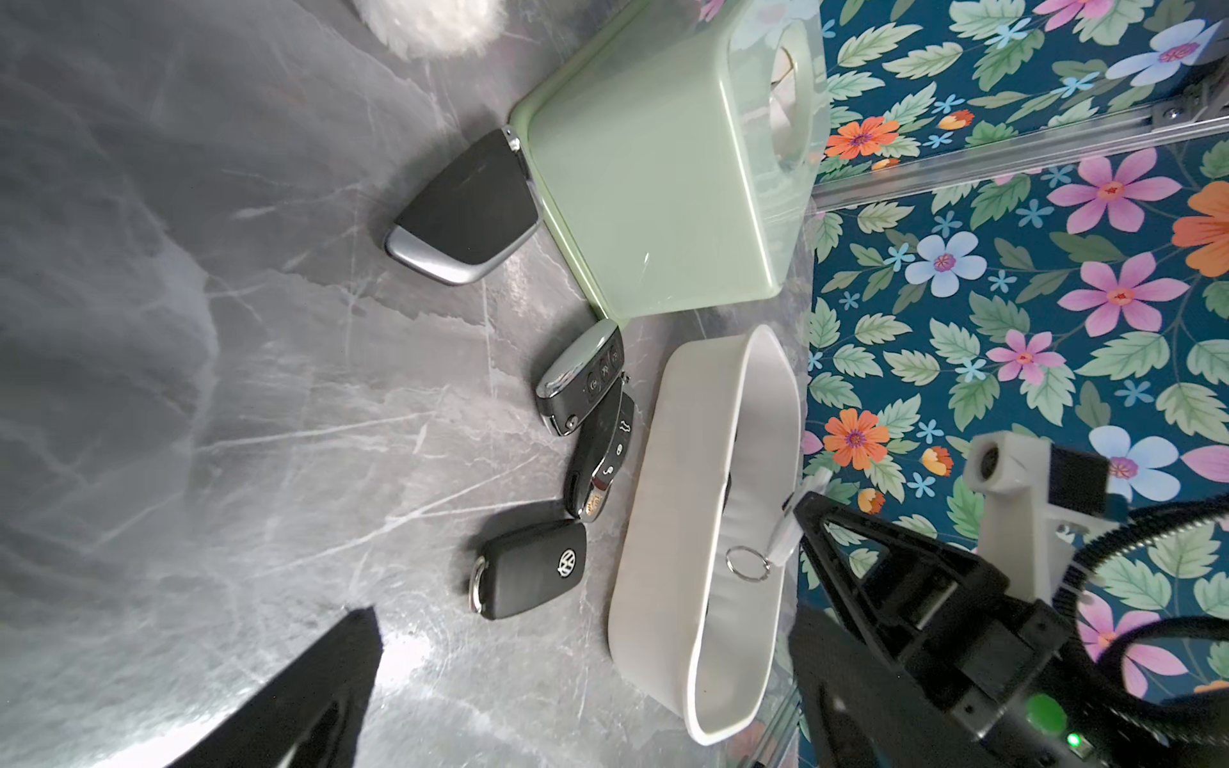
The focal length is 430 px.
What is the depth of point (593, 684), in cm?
25.9
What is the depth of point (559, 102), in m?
0.189
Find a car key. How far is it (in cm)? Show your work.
Pixel: (531, 564)
Edges: (517, 530), (538, 605)
Apparent size = sqrt((538 - 517)^2 + (605 - 530)^2) = 78 px
True size ≈ 3.6 cm
Depth = focal length * true size / apparent size = 430 * 3.6 / 78 = 19.8 cm
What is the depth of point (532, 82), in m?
0.210
